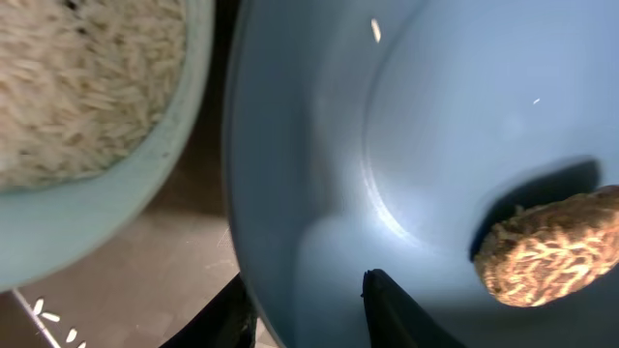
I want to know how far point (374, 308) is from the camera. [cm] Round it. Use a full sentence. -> The estimated depth of point (374, 308) from the camera is 8 centimetres.
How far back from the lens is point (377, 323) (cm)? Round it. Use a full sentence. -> The camera sees point (377, 323) at a depth of 8 centimetres.
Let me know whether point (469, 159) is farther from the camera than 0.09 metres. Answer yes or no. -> yes
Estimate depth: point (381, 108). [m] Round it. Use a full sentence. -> In this image, the depth of point (381, 108) is roughly 0.11 metres.
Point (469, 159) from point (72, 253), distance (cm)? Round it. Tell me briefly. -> Straight-line distance, point (469, 159) to point (72, 253): 13 centimetres.
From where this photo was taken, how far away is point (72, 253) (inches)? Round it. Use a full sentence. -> In camera coordinates, point (72, 253) has a depth of 3 inches.
